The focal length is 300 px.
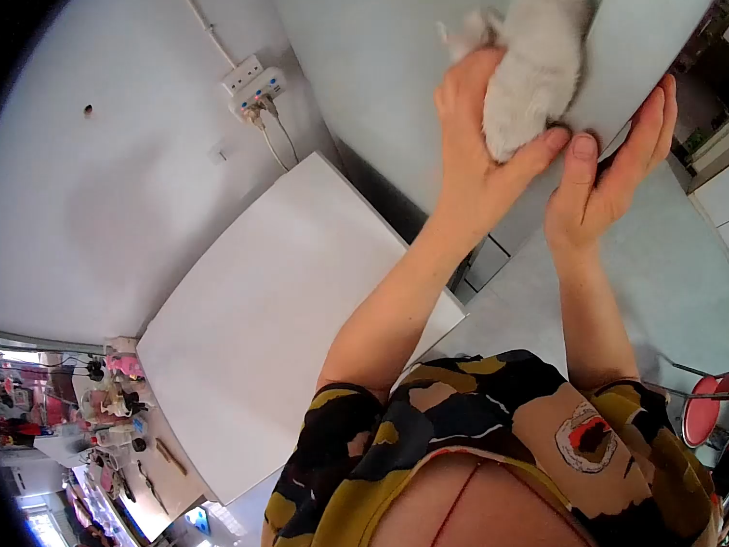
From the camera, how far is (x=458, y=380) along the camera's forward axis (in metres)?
0.363

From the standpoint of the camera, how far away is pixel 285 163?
2.364 ft

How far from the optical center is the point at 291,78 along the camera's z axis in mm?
529

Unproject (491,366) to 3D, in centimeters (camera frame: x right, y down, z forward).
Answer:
(17.8, 13.3, 38.0)

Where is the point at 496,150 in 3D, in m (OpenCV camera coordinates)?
(0.084, -0.084, 0.171)

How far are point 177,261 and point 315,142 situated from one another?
46.8 centimetres

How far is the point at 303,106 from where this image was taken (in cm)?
62.3

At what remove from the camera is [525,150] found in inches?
6.29

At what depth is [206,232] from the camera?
2.270 ft

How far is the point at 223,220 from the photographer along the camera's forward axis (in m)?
0.743

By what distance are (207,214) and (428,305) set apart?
2.127ft

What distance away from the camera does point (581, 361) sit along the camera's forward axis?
25.2 centimetres

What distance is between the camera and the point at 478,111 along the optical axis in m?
0.156

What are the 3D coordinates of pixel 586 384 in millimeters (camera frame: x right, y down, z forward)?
(246, 125, 247)

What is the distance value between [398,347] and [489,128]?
217 millimetres
